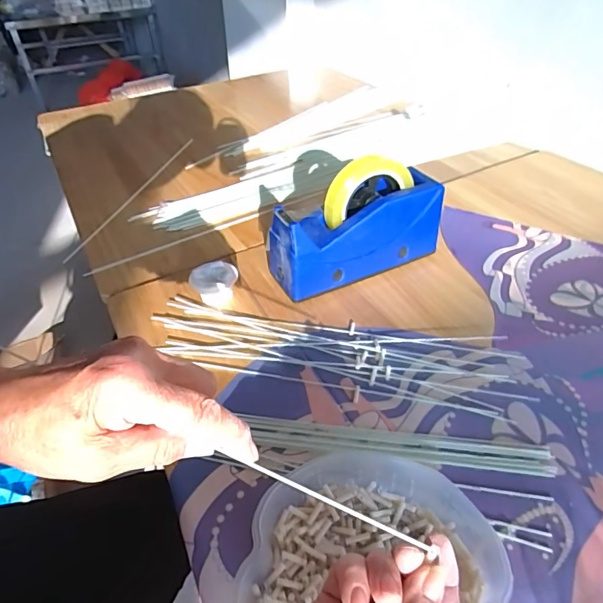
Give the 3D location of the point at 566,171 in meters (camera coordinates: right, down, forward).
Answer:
(0.426, -0.209, 0.710)

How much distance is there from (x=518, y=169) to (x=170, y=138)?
0.660 m

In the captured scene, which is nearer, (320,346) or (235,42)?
(320,346)

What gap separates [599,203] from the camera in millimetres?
645

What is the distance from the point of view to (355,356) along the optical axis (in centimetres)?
44.0

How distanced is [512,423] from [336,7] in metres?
1.189

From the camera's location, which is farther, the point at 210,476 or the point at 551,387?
the point at 551,387

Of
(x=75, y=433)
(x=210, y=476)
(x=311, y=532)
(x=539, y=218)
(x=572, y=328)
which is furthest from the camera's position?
(x=539, y=218)

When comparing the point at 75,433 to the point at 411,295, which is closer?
the point at 75,433

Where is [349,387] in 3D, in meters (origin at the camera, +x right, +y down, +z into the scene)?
(0.045, 0.080, 0.415)

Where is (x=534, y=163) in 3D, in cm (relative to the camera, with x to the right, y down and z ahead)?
(38.8, -22.9, 73.7)

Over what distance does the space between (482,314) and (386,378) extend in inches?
5.55

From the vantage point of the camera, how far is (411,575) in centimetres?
21.1

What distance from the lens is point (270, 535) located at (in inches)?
12.01

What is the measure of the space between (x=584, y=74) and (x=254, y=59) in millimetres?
1051

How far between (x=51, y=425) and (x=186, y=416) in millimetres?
61

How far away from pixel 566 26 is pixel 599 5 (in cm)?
5.0

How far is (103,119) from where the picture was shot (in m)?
1.010

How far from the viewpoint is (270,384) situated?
423 millimetres

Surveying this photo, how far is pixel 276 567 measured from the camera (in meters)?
0.288

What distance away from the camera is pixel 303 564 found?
292 millimetres

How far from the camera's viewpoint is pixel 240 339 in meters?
0.464

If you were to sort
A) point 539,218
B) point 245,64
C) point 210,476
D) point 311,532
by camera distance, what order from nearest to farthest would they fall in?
1. point 311,532
2. point 210,476
3. point 539,218
4. point 245,64
